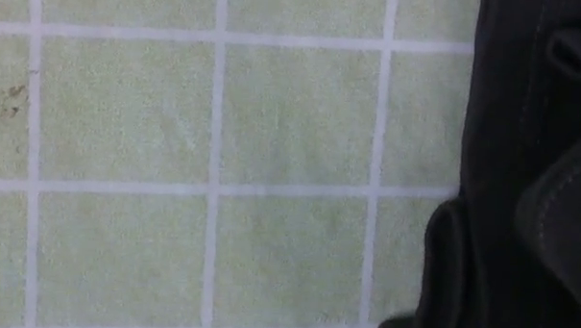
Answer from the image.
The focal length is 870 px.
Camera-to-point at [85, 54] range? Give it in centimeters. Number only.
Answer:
22.0
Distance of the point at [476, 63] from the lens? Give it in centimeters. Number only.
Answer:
25.0
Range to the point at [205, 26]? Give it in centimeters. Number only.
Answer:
22.8
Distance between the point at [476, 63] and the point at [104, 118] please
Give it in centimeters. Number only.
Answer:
10.3
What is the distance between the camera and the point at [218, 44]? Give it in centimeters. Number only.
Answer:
22.9
